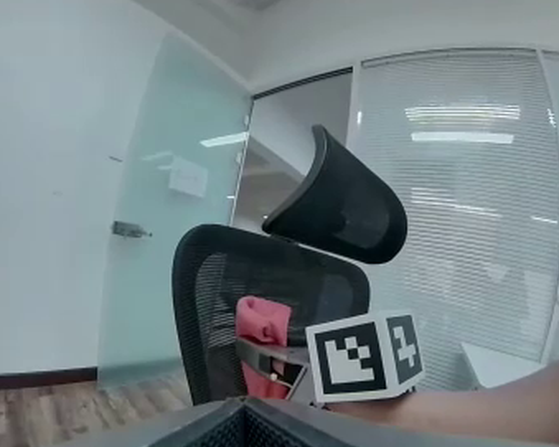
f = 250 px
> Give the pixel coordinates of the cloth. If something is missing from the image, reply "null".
(266, 325)
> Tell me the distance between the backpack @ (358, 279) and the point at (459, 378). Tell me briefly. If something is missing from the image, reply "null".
null
